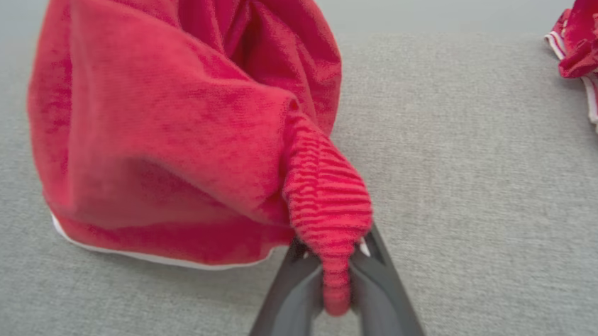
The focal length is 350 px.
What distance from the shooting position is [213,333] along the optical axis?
148 mm

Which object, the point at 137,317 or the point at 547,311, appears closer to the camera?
the point at 547,311

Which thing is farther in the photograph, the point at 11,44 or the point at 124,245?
the point at 11,44

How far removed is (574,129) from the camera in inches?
8.20

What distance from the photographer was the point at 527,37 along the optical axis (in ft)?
1.08

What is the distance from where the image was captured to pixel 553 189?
176 mm

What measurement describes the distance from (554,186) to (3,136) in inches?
14.93

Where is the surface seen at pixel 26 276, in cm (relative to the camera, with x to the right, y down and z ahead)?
(-13.9, 5.6, 18.1)

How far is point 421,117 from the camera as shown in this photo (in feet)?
0.77

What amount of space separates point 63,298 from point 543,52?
1.275 feet

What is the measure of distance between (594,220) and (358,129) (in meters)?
0.14

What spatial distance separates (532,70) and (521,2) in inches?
16.89

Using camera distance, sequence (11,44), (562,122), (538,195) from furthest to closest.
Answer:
1. (11,44)
2. (562,122)
3. (538,195)

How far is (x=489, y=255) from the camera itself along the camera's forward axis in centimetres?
15.4

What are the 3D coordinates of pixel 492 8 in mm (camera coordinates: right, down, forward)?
(343, -283, 605)

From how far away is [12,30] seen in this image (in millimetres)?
883

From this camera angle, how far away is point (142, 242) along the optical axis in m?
0.15

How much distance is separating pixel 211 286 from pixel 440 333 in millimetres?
102

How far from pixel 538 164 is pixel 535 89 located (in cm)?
8.8

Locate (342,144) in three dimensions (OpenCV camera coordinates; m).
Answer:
(0.028, -0.015, 0.220)

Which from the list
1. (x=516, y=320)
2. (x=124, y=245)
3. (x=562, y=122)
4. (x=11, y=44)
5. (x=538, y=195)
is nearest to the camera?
(x=516, y=320)

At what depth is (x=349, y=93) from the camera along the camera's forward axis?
26.4 centimetres

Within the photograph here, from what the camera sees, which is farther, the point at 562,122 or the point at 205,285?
the point at 562,122
